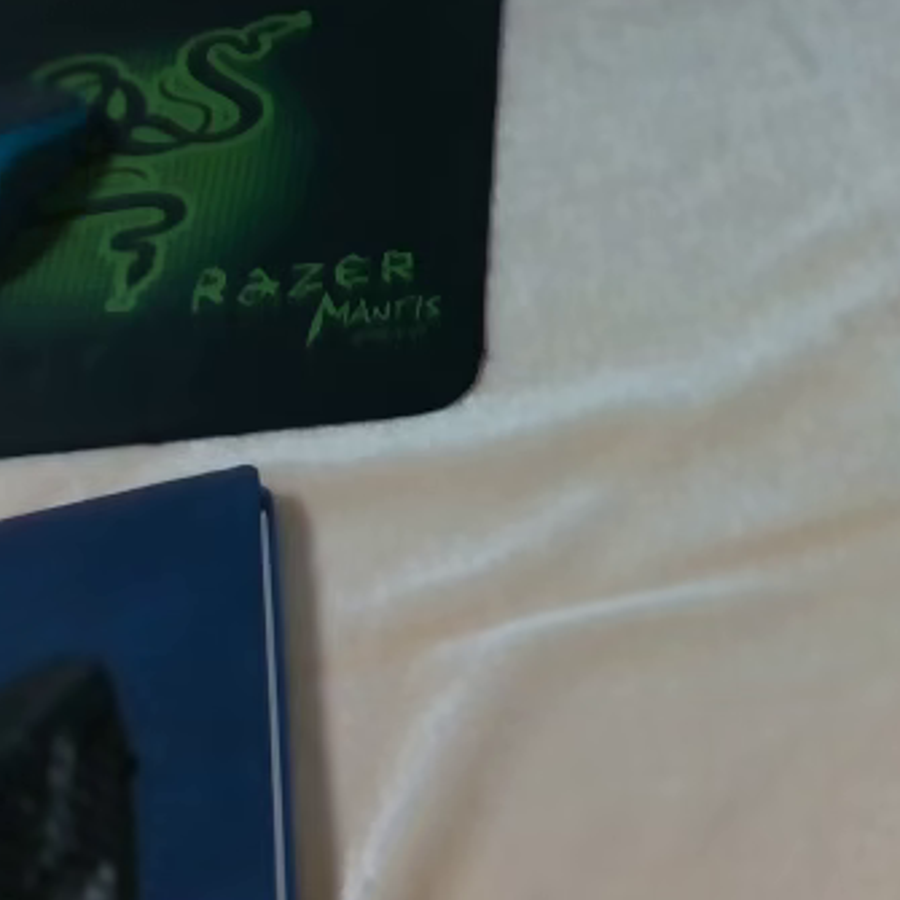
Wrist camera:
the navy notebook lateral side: left
